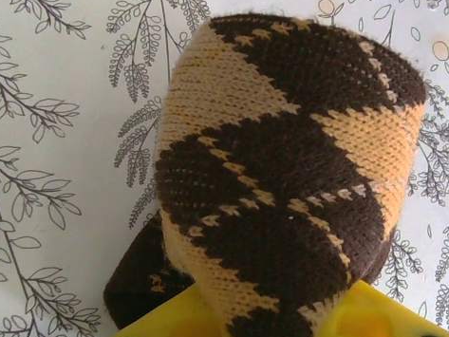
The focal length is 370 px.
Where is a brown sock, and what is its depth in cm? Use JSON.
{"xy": [287, 179], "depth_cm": 6.6}
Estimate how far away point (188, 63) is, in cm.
7.7
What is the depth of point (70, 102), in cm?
11.1
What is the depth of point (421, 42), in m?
0.156
